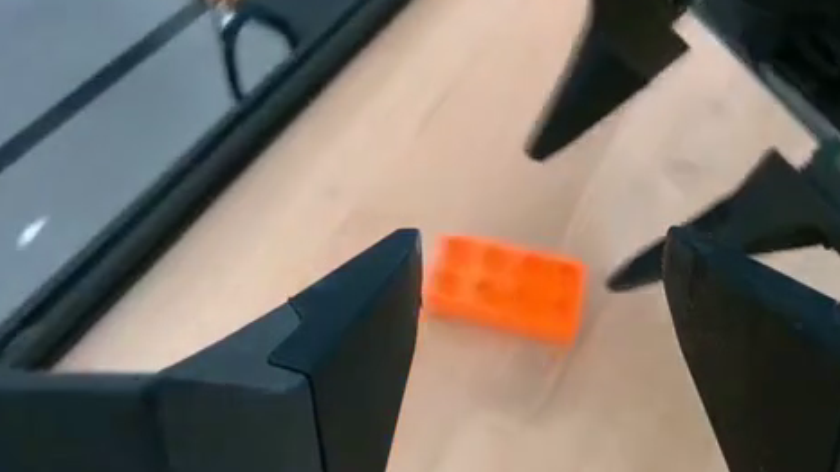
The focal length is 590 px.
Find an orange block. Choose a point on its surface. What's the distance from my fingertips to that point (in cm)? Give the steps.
Where the fingertips would meet: at (543, 264), depth ~ 11.0 cm
Orange block: at (511, 289), depth ~ 24.6 cm
Ahead = object depth - fingertip depth = 24.6 - 11.0 = 13.6 cm
Right of the fingertips ~ -0.1 cm
Down from the fingertips ~ 3.4 cm
Total distance = sqrt(ahead**2 + right**2 + down**2) = sqrt(13.6**2 + (-0.1)**2 + 3.4**2) = 14.0 cm
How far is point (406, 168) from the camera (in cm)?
30.2
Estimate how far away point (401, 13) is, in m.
0.372
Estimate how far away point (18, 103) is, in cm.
141.6
